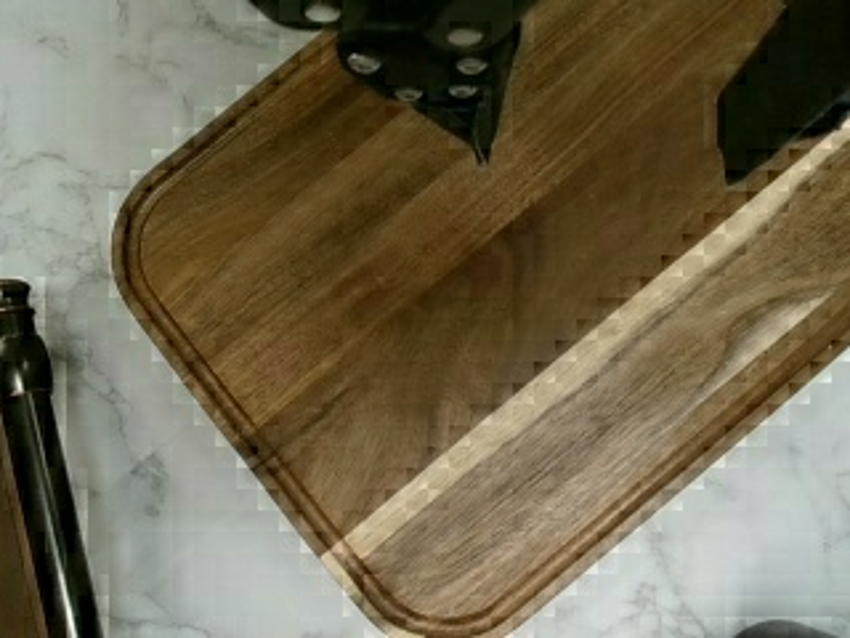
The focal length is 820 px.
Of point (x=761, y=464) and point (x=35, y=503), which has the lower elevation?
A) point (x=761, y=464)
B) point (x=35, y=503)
A) point (x=761, y=464)
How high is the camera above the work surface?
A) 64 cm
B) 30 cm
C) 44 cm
C) 44 cm
